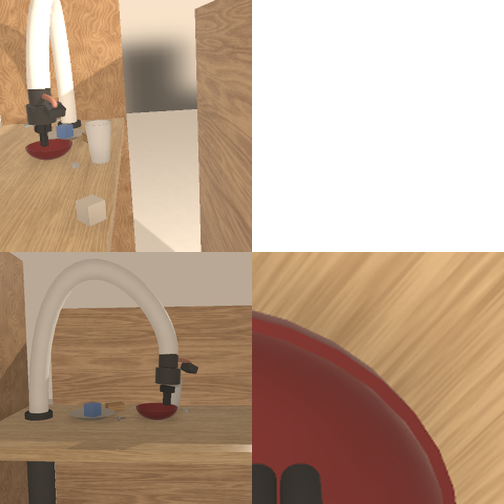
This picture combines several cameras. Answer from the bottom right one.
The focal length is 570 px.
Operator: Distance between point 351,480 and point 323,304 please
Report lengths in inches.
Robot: I get 2.2 in.
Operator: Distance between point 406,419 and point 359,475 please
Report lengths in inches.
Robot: I get 1.8 in.
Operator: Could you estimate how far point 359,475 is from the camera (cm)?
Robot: 17.3 cm, roughly.
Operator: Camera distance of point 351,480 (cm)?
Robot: The camera is 17.5 cm from point 351,480.
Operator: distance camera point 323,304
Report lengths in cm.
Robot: I'd estimate 15.4 cm.
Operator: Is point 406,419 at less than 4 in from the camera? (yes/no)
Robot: No.
